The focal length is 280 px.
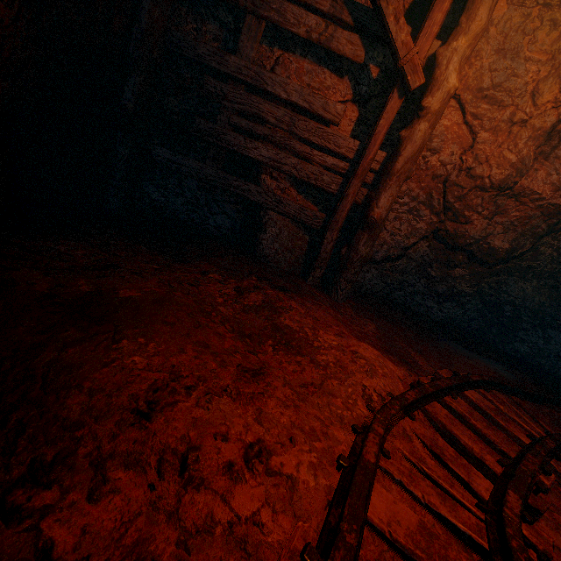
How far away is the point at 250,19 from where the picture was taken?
341 centimetres

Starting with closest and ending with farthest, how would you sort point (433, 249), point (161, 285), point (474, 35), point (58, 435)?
point (58, 435), point (161, 285), point (474, 35), point (433, 249)

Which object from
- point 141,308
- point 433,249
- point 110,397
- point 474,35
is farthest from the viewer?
point 433,249

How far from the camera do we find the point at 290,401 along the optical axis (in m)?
1.67

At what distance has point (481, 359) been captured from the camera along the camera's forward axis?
407 cm

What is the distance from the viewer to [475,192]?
4.10 m

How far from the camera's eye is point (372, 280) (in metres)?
4.95

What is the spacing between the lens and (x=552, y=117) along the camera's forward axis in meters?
3.52

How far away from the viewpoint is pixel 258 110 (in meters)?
3.66

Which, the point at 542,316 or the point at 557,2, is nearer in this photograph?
the point at 557,2

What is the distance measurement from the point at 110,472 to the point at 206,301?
150 cm

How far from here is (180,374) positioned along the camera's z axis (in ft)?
4.93

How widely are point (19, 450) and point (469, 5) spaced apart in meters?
5.10

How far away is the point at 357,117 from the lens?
13.0 ft

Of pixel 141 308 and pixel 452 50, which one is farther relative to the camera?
pixel 452 50

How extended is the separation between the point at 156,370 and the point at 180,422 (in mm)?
338

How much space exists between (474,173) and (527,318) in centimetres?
288

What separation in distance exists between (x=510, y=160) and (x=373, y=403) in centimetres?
395

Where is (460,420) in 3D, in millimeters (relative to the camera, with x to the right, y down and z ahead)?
(1530, 1188, 2383)

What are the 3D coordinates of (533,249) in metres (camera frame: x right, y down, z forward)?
(4.08, -0.50, 4.52)

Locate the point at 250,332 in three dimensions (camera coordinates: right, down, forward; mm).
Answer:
(-257, 444, 2387)

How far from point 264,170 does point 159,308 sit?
2795 mm

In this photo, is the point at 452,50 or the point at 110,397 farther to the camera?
the point at 452,50
